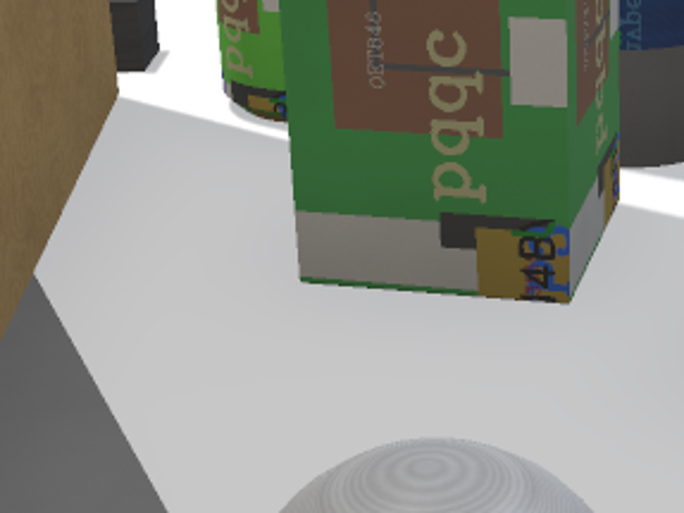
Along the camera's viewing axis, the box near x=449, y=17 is 45.5 cm out.
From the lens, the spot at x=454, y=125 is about 46.7 cm away.
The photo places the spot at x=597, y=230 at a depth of 50.8 cm.
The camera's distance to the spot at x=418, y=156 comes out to 47.4 cm.
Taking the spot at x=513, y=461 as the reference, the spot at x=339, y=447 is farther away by 13.6 cm.
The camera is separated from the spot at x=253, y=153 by 59.9 cm.
